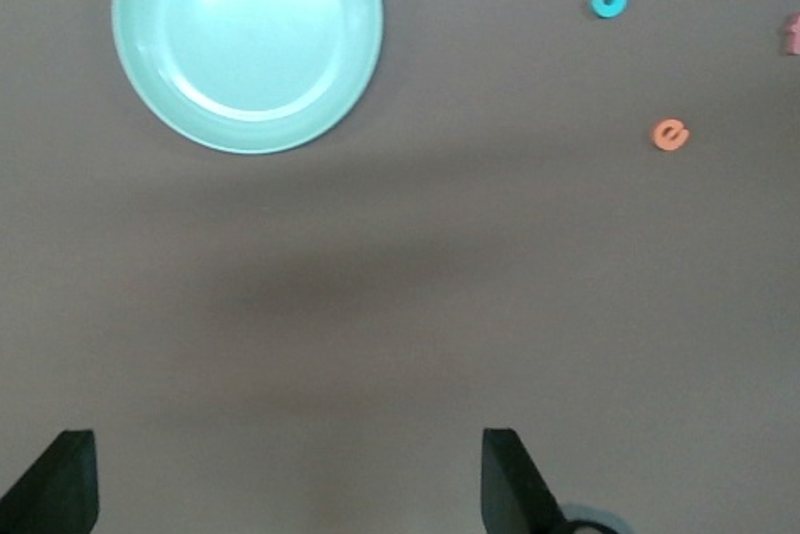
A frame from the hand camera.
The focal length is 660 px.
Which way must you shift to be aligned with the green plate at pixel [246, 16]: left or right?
left
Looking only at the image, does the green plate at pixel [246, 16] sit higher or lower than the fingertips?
higher
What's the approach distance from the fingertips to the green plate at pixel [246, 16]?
approx. 0.350 m
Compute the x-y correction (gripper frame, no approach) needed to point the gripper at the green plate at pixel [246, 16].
0.056 m to the left / 0.170 m up
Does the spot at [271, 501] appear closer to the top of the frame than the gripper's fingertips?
no
